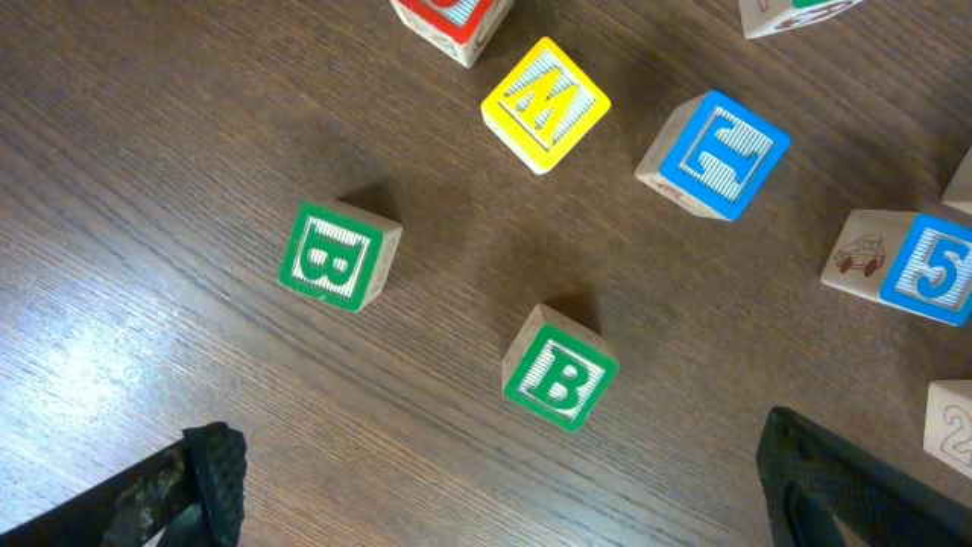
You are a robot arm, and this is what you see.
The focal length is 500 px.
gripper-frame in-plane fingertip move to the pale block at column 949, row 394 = Right: 0.176 m / down: 0.050 m.
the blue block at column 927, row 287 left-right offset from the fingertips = Right: 0.142 m.
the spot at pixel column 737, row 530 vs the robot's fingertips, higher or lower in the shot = Lower.
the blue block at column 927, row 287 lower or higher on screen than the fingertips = Higher.
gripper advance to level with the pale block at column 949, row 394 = 0.076 m.
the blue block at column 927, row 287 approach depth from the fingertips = 0.068 m.
